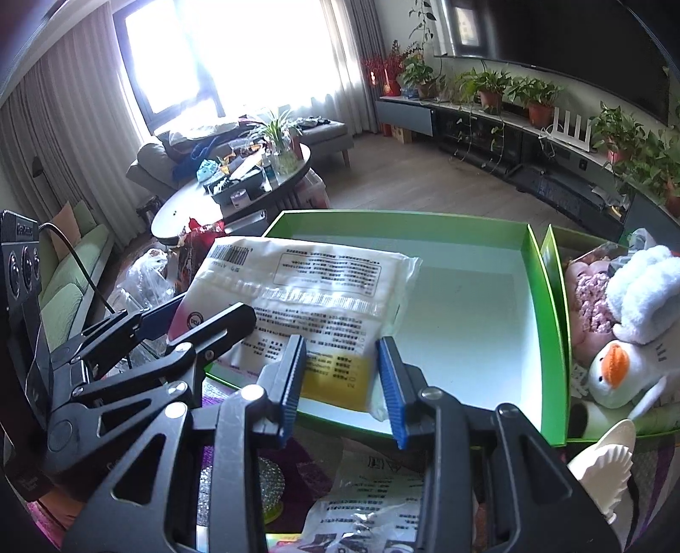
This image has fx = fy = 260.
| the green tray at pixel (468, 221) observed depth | 22.4 centimetres |
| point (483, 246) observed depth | 23.5 centimetres |
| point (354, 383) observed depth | 11.0 centimetres |
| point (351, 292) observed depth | 13.1 centimetres |
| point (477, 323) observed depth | 21.9 centimetres |
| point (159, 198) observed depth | 170.1 centimetres |
